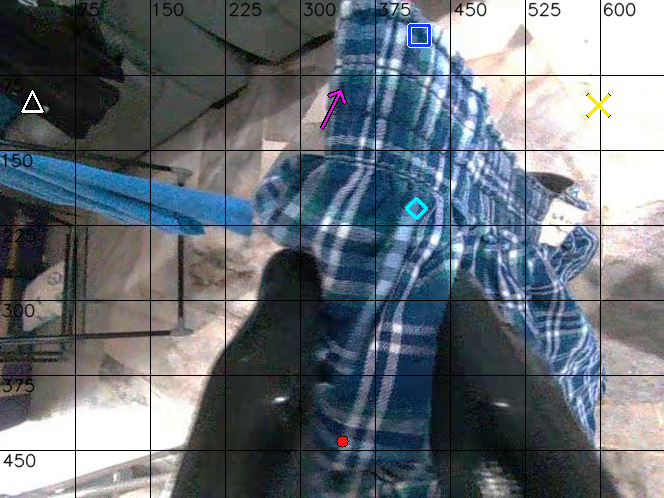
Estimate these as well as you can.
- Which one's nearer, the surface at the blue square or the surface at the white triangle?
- the surface at the blue square
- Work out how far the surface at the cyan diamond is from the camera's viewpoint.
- Looks like 8.2 centimeters.
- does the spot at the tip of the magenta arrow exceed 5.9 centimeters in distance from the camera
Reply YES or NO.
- YES
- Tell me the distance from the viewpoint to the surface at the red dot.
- Estimated at 7.6 centimeters.
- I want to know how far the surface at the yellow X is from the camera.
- I'd estimate 76.0 centimeters.
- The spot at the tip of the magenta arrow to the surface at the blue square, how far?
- Just about 1.9 centimeters.
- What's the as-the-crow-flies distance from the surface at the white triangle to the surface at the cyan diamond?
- It's about 97.7 centimeters.
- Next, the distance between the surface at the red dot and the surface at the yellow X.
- 88.3 centimeters
